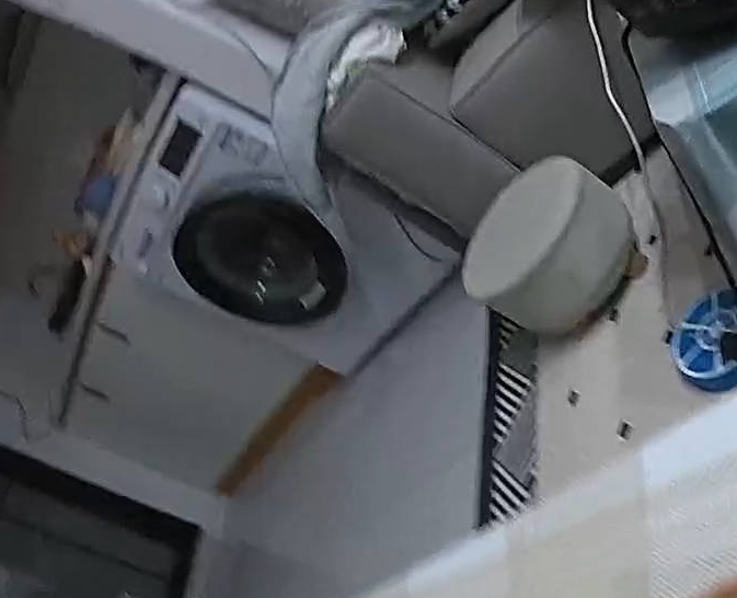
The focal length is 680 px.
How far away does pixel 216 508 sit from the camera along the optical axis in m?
2.947

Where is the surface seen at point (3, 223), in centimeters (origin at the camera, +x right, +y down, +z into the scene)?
(-154.5, -42.1, 254.5)

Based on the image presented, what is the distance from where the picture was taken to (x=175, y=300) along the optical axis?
2.167 m

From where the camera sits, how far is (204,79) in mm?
1562

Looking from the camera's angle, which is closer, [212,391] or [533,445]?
[533,445]

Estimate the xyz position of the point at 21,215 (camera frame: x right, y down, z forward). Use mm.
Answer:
(-1433, -437, 2507)

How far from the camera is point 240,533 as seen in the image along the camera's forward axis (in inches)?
101.43

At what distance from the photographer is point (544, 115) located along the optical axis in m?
1.232

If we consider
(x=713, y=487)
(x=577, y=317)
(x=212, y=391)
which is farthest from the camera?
(x=212, y=391)

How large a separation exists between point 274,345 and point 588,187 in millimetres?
1378

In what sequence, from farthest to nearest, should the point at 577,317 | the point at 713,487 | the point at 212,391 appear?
the point at 212,391, the point at 577,317, the point at 713,487

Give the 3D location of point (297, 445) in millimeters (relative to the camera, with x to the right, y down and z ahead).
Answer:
(-262, 518, 2396)

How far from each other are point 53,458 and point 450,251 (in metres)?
2.069

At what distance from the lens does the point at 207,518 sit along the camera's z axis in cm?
290.2

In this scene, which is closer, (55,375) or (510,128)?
(510,128)

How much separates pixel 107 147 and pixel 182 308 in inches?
26.07

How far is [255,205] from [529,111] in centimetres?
75.0

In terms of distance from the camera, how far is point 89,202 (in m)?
2.044

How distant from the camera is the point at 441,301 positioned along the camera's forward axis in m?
1.833

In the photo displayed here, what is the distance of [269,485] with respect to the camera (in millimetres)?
2459

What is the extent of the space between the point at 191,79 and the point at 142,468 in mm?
1923

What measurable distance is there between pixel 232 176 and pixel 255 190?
0.078 m

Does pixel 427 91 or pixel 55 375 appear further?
pixel 55 375
